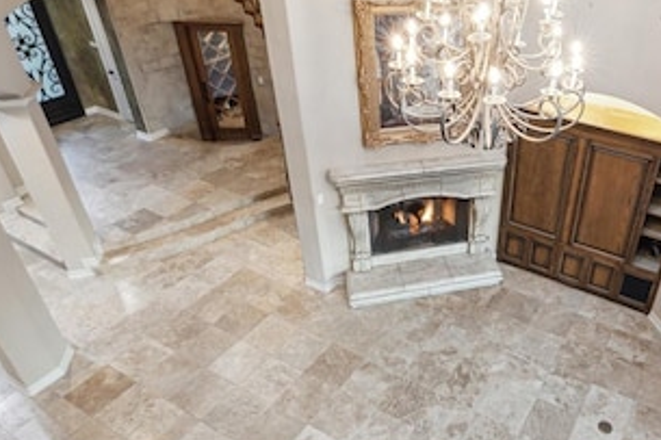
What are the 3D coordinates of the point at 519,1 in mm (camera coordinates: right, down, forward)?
(931, -1081, 2492)

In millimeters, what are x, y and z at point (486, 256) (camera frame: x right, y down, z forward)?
(1933, 452, 6369)

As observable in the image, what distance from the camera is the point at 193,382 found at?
5667 mm

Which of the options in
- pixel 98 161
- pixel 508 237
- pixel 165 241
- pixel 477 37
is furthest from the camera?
pixel 98 161

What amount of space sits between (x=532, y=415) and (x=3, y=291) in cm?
459

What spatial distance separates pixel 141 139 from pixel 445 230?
5823 mm

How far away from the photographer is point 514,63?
266 centimetres

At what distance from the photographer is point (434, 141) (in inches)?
215

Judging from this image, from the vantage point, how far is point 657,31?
416 centimetres

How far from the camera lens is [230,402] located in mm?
5400

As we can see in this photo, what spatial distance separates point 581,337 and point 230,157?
6.18 metres

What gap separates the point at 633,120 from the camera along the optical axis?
16.8ft

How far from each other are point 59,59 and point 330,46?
289 inches

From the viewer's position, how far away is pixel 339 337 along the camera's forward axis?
232 inches

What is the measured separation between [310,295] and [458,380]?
205cm

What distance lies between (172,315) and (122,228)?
6.36 feet

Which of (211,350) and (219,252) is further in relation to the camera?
(219,252)

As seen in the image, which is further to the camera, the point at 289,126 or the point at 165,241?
the point at 165,241

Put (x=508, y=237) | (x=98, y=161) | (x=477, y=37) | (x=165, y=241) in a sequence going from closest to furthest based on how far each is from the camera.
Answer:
1. (x=477, y=37)
2. (x=508, y=237)
3. (x=165, y=241)
4. (x=98, y=161)

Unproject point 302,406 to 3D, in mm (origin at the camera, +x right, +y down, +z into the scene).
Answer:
(-171, 1689, 5234)

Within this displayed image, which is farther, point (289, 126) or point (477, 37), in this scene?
point (289, 126)

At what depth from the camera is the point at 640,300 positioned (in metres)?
5.42

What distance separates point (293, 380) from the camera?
5.50 meters
